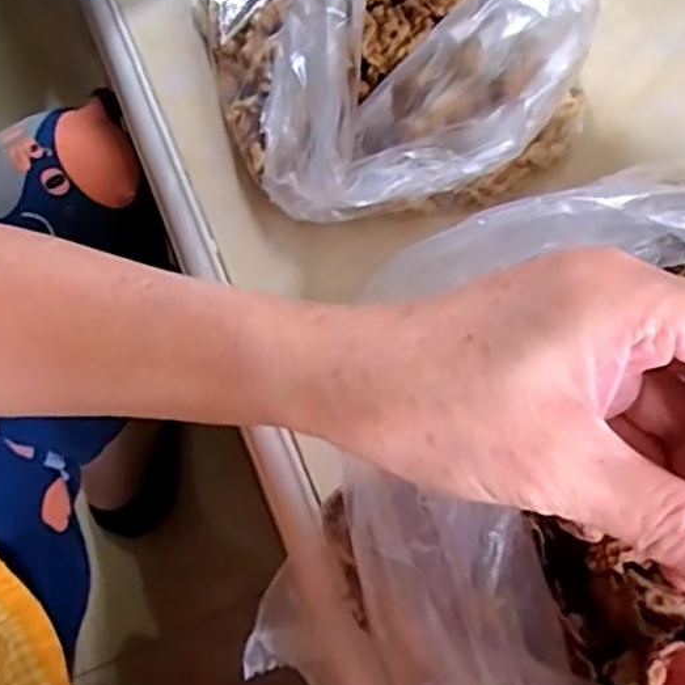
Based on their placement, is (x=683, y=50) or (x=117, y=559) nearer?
(x=683, y=50)

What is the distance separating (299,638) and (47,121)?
0.844 ft

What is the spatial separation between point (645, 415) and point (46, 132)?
28.9 centimetres

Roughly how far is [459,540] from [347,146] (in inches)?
5.61

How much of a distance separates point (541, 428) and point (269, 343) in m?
0.07

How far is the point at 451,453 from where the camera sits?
19.7cm

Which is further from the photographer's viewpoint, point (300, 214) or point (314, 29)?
point (300, 214)

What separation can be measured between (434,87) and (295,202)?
71 millimetres

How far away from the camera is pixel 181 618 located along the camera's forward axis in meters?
0.72

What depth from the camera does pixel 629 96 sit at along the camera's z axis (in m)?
0.35

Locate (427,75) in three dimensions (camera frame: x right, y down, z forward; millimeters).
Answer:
(33, -105, 289)

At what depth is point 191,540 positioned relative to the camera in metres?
0.73

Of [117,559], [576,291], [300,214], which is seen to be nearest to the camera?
[576,291]

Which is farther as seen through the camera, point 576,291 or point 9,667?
point 9,667

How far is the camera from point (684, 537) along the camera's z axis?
0.20m

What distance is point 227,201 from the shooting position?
322 mm

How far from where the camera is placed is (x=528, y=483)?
19.8 cm

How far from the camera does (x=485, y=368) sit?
195 mm

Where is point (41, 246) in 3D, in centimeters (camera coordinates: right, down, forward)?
(-11.1, -3.5, 27.0)

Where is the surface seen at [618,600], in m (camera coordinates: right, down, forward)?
(0.081, 0.074, 0.254)

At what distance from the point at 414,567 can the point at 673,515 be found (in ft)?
0.26

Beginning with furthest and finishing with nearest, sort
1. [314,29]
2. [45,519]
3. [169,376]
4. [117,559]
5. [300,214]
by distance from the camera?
[117,559] > [45,519] > [300,214] > [314,29] > [169,376]

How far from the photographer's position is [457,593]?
247 millimetres
